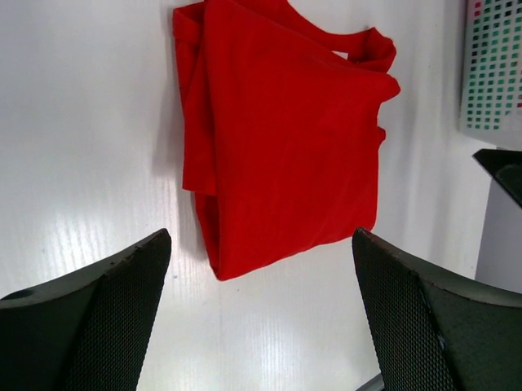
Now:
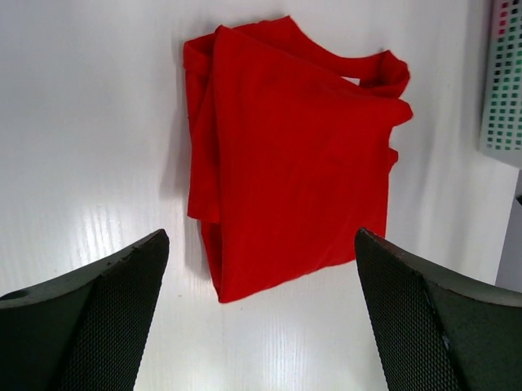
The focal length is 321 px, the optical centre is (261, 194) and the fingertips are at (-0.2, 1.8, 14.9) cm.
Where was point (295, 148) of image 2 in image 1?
[289, 120]
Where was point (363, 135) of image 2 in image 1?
[354, 108]
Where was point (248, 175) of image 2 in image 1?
[244, 146]
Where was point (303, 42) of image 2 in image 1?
[291, 15]
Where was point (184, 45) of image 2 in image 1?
[173, 12]
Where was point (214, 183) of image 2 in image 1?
[209, 154]
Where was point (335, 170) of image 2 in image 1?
[328, 143]
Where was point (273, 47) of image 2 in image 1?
[263, 16]
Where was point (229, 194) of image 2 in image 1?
[225, 165]
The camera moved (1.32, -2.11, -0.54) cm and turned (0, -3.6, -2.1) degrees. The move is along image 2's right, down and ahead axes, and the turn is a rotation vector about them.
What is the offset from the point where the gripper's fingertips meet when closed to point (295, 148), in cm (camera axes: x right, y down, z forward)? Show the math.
Same point in image 1: (289, 120)
Lens distortion: small
With the camera's turn undone = (289, 120) rotated by (0, 3.6, 2.1) degrees = (312, 121)
Parallax in y = 121 - 148 = -27 px
Pixels from centre = 121 - 194 = -73 px
Depth = (focal length * move down - pixels from centre * move ahead) / parallax = (321 * (-2.11) - (-73) * (-0.54)) / (-27) = (-677.31 - 39.42) / (-27) = -716.73 / (-27) = 26.5 cm
Right of the camera = (x - centre x) * depth / focal length = (295 - 261) * 26.5 / 321 = 2.8 cm
Down from the camera = (y - centre y) * depth / focal length = (148 - 194) * 26.5 / 321 = -3.8 cm
Offset = (right, down, depth) - fingertips = (2.8, -3.8, 26.5) - (-0.2, 1.8, 14.9) = (3.0, -5.6, 11.6) cm
Would closing now pinch that exact spot? no
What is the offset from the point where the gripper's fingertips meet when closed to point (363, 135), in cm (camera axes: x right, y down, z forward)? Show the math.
Same point in image 1: (354, 108)
Lens distortion: small
With the camera's turn undone = (354, 108) rotated by (0, 3.6, 2.1) degrees = (379, 110)
Parallax in y = 110 - 135 = -25 px
Pixels from centre = 110 - 194 = -84 px
Depth = (focal length * move down - pixels from centre * move ahead) / parallax = (321 * (-2.11) - (-84) * (-0.54)) / (-25) = (-677.31 - 45.36) / (-25) = -722.67 / (-25) = 28.9 cm
Right of the camera = (x - centre x) * depth / focal length = (363 - 261) * 28.9 / 321 = 9.2 cm
Down from the camera = (y - centre y) * depth / focal length = (135 - 194) * 28.9 / 321 = -5.3 cm
Offset = (right, down, depth) - fingertips = (9.2, -5.3, 28.9) - (-0.2, 1.8, 14.9) = (9.4, -7.1, 14.0) cm
Would closing now pinch that exact spot? no
